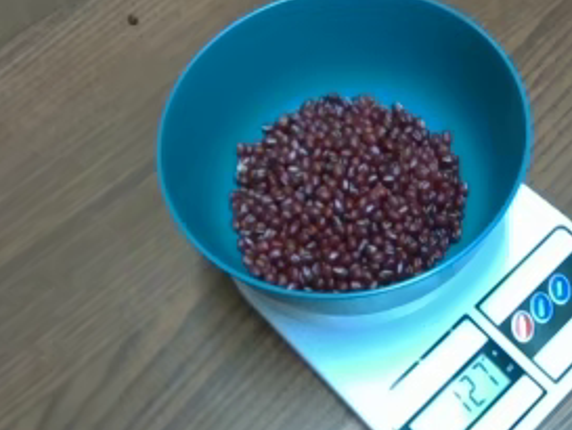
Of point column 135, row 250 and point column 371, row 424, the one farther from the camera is point column 135, row 250.
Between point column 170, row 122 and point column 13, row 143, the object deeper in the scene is point column 13, row 143.
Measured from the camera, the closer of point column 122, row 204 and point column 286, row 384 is point column 286, row 384.
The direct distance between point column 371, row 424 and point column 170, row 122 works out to seventeen centimetres.
